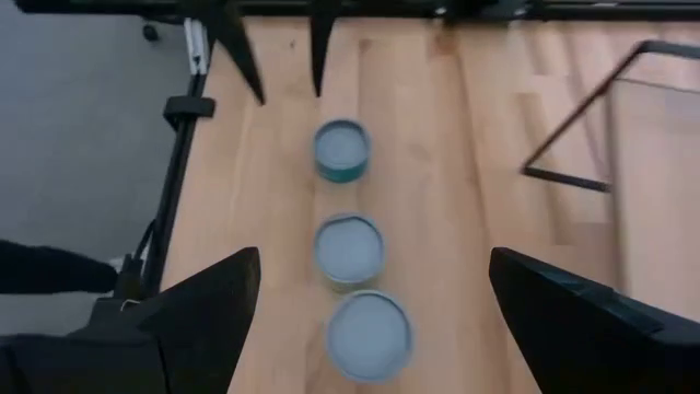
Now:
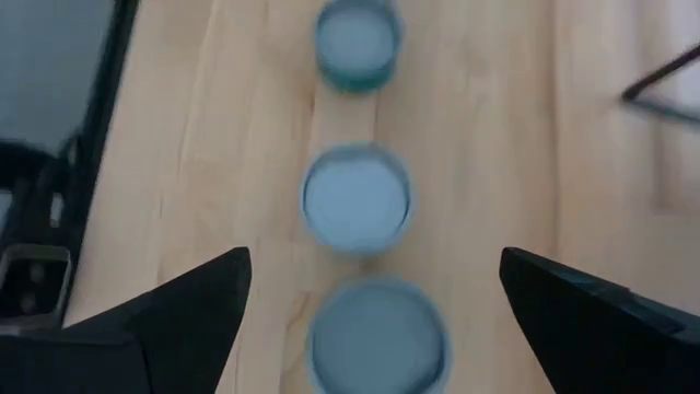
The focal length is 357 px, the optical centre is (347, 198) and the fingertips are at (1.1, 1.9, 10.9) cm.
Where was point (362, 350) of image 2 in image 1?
[360, 338]
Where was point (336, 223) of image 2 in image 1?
[338, 264]
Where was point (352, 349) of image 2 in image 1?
[354, 338]
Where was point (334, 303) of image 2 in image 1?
[340, 309]
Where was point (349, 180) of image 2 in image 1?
[344, 236]
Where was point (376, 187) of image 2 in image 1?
[362, 239]
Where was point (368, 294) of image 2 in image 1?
[361, 302]
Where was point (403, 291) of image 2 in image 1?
[382, 298]
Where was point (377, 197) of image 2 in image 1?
[363, 246]
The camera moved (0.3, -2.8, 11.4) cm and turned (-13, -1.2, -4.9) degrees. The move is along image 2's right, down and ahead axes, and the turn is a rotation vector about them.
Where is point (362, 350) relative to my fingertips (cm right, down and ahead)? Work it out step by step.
Same point in image 1: (360, 338)
Lens distortion: small
Without the rotation = (360, 338) rotated by (13, 1.2, 4.9) degrees = (359, 252)
Shift in y = 252 - 350 = -98 px
Pixels from centre = 252 - 198 = 54 px
Depth = (focal length * move down - pixels from centre * move ahead) / shift = (357 * (-2.8) - 54 * 11.4) / (-98) = (-999.6 - 615.6) / (-98) = -1615.2 / (-98) = 16.5 cm
Right of the camera = (x - centre x) * depth / focal length = (362 - 347) * 16.5 / 357 = 0.7 cm
Down from the camera = (y - centre y) * depth / focal length = (350 - 198) * 16.5 / 357 = 7.0 cm
From the fingertips = (right, down, depth) - fingertips = (0.7, 7.0, 16.5) - (1.1, 1.9, 10.9) = (-0.4, 5.1, 5.6) cm
Would the fingertips close on that exact spot? no
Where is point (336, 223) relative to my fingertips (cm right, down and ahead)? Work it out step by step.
Same point in image 1: (338, 264)
Lens distortion: small
Without the rotation = (338, 264) rotated by (13, 1.2, 4.9) degrees = (344, 182)
Shift in y = 182 - 223 = -41 px
Pixels from centre = 182 - 198 = -16 px
Depth = (focal length * move down - pixels from centre * move ahead) / shift = (357 * (-2.8) - (-16) * 11.4) / (-41) = (-999.6 - (-182.4)) / (-41) = -817.2 / (-41) = 19.9 cm
Right of the camera = (x - centre x) * depth / focal length = (336 - 347) * 19.9 / 357 = -0.6 cm
Down from the camera = (y - centre y) * depth / focal length = (223 - 198) * 19.9 / 357 = 1.4 cm
From the fingertips = (right, down, depth) - fingertips = (-0.6, 1.4, 19.9) - (1.1, 1.9, 10.9) = (-1.7, -0.5, 9.0) cm
Would the fingertips close on that exact spot? no
